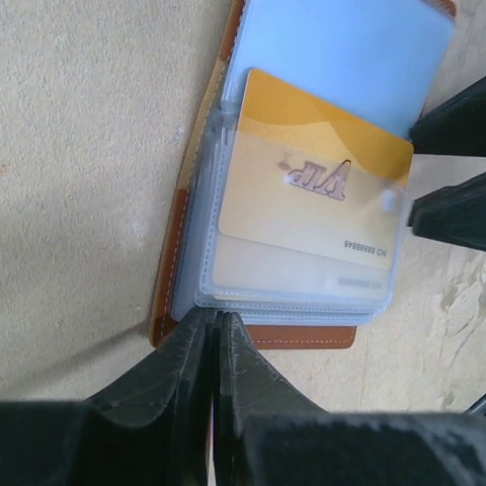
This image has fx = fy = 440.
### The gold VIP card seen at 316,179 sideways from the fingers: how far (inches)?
1.4 in to the right

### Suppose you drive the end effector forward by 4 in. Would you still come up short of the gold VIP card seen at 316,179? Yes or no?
no

